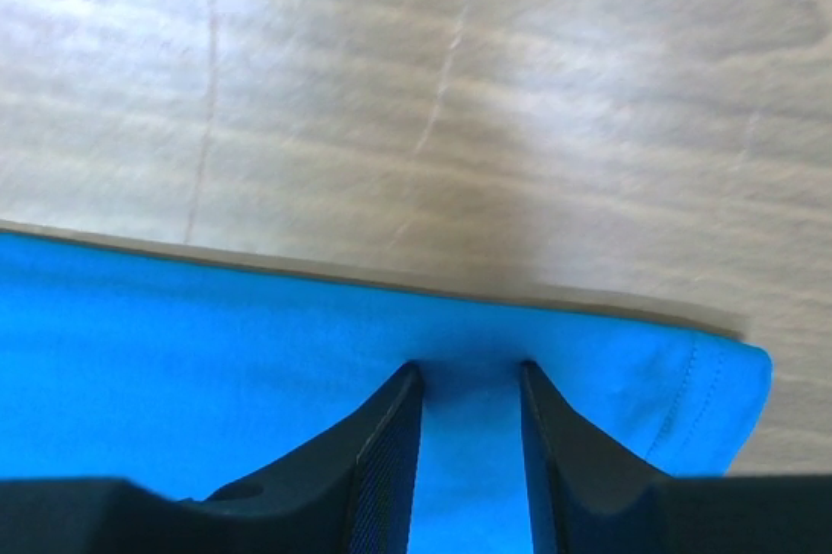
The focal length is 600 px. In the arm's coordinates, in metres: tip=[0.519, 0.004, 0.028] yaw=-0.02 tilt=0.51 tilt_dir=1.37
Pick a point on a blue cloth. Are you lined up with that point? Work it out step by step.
Blue cloth: pixel (171, 376)
Going straight down, the gripper lands at: (468, 367)
Error right in the image ≈ -0.074 m
Error up in the image ≈ 0.002 m
Image right, in the arm's axes = (cos(yaw), sin(yaw)) = (cos(-0.02), sin(-0.02)) = (1.000, -0.020)
Image up, in the arm's axes = (-sin(yaw), cos(yaw)) = (0.020, 1.000)
Move = error right × image right + error up × image up = -0.074 × (1.000, -0.020) + 0.002 × (0.020, 1.000) = (-0.074, 0.003) m
Target = tip + move = (0.519, 0.004) + (-0.074, 0.003) = (0.445, 0.007) m
Distance to move = √((-0.074)² + 0.003²) = 0.074 m
Lined up (within 0.02 m)? 0.074 ≥ 0.02, so no
